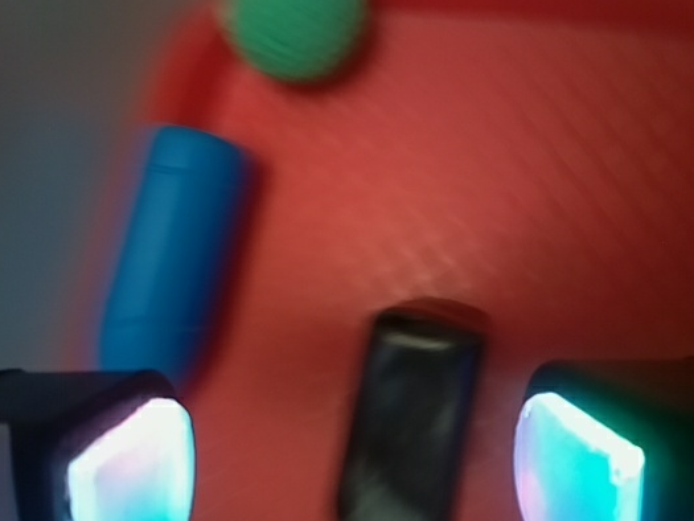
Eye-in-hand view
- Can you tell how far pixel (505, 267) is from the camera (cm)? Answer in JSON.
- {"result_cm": 11.5}
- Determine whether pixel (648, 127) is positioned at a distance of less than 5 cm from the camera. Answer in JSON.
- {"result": false}
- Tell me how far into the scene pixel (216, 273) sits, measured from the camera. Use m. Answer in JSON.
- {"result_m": 0.127}
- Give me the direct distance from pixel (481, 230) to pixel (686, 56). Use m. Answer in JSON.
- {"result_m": 0.073}
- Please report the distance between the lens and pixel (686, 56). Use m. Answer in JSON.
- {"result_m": 0.108}
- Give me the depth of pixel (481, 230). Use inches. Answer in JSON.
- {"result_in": 4.6}
